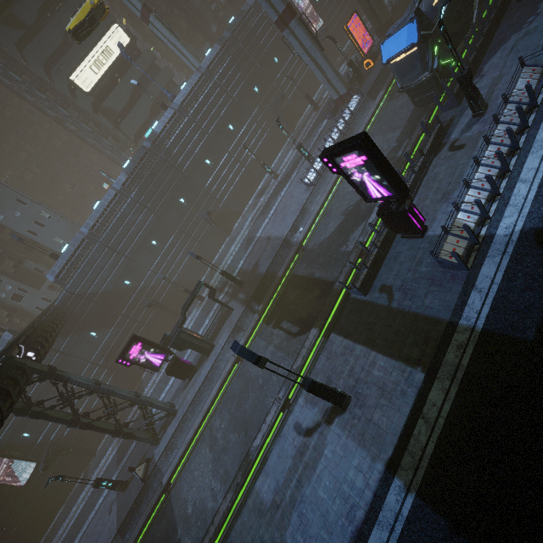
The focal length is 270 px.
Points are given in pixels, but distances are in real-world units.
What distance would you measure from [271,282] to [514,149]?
1665 centimetres

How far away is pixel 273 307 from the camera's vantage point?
70.4 ft

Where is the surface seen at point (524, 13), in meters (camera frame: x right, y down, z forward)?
(14.73, -14.97, 15.79)

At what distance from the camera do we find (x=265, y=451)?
570 inches

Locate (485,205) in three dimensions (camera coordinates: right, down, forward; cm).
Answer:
(886, -272, 1123)

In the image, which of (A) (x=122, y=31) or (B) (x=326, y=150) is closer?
(B) (x=326, y=150)

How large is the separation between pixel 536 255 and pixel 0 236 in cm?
5725

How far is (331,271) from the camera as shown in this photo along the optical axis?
60.6 ft

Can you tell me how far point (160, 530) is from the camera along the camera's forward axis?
699 inches

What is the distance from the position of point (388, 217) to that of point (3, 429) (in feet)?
131

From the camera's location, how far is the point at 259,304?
2269 centimetres

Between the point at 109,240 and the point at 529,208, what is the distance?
3391 cm

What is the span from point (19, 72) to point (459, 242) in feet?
199

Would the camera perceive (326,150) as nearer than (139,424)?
Yes

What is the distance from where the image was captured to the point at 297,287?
2050 cm

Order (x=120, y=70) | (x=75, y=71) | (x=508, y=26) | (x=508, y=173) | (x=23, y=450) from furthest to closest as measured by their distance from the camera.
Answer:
(x=120, y=70) > (x=75, y=71) > (x=23, y=450) > (x=508, y=26) > (x=508, y=173)

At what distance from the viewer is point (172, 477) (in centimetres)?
1930

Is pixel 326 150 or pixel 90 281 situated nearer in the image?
pixel 326 150

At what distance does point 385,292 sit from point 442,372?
4359 millimetres

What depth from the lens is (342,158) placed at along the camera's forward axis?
36.3 ft

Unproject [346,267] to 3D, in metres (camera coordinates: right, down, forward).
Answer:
(4.55, -0.23, 16.44)

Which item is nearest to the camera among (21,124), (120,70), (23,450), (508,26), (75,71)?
(508,26)

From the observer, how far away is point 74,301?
95.0 feet
